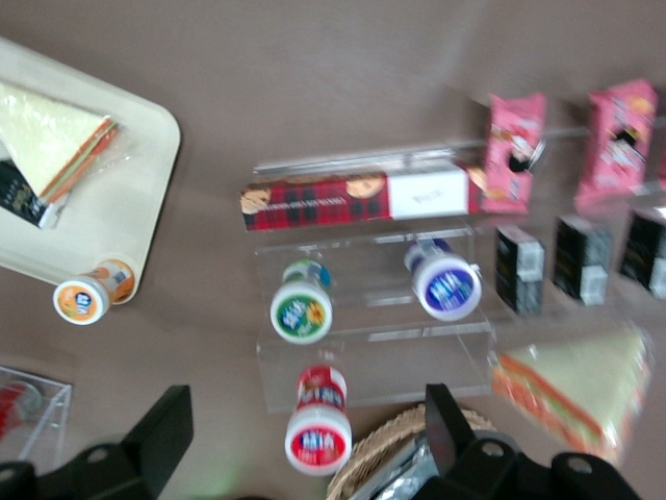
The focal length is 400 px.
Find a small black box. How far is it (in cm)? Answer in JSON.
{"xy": [518, 265], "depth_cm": 37.4}
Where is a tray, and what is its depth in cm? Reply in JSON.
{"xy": [114, 205], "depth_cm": 50.0}
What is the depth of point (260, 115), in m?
0.47
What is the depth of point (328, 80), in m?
0.46
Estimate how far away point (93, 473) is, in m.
0.09
